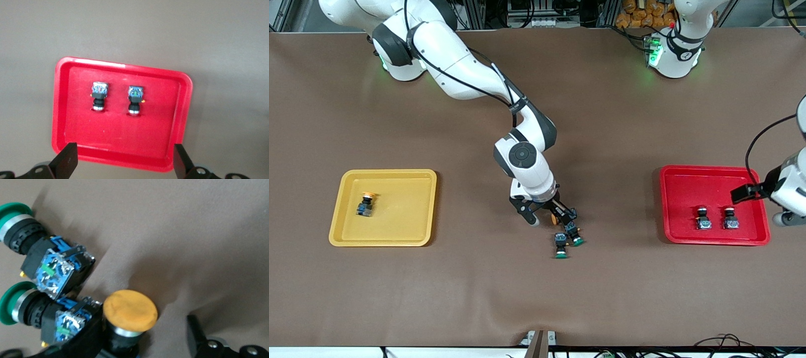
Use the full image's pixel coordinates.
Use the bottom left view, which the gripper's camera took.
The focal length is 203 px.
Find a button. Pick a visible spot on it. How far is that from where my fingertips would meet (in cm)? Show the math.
Where the fingertips would meet: at (144, 322), depth ≈ 16.4 cm
Button: at (130, 312), depth ≈ 13.2 cm
Ahead = object depth − fingertip depth = 13.2 − 16.4 = -3.2 cm
Right of the fingertips ≈ -0.7 cm
Down from the fingertips ≈ -1.9 cm
Total distance = √(ahead² + right² + down²) = √((-3.2)² + (-0.7)² + (-1.9)²) = 3.8 cm
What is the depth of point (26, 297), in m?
0.16
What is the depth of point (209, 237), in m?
0.13
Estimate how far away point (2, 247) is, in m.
0.19
